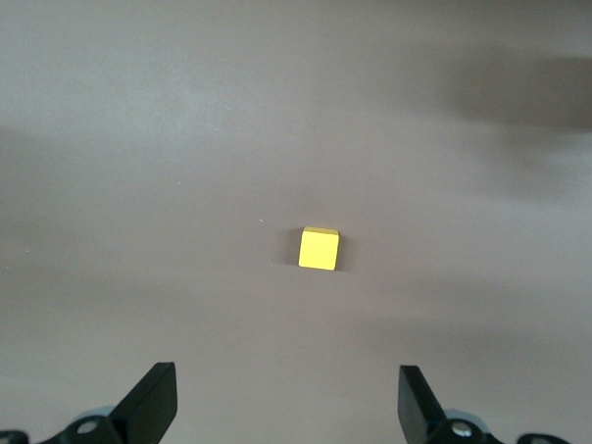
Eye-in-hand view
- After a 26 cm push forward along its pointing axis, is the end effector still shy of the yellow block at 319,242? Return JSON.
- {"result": true}
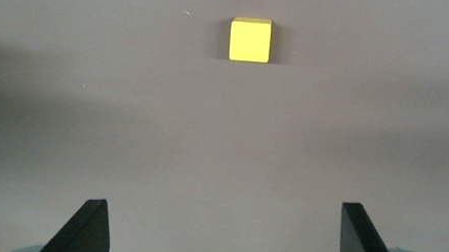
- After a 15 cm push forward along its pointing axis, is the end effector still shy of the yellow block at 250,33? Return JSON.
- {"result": true}
